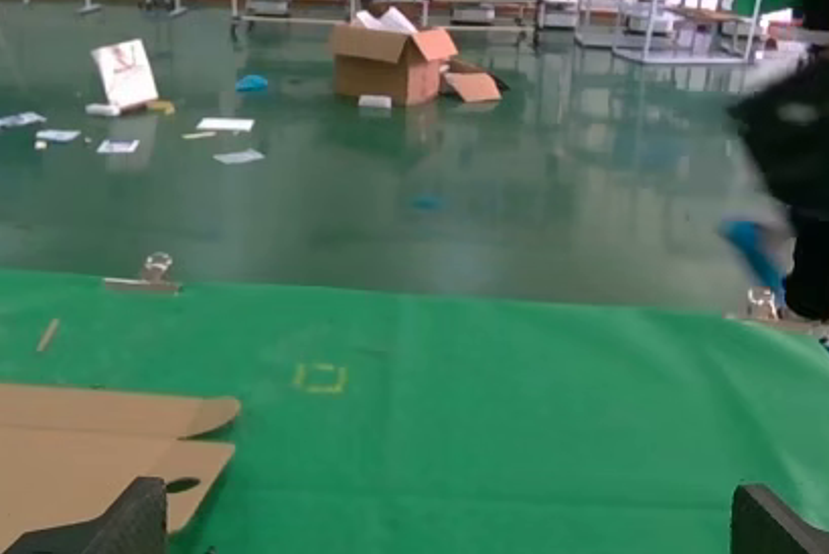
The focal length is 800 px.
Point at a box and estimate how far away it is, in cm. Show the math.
Pixel: (378, 59)
Edges: (335, 61), (440, 68)
Size in pixels = √((440 − 335)² + (68 − 61)²) = 105 px
Actual size ≈ 58.6 cm
Distance = focal length × actual size ÷ size in pixels = 800 × 58.6 ÷ 105 = 446.5 cm
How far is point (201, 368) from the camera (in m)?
0.638
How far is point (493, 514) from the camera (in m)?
0.495
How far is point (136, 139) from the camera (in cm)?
375.8
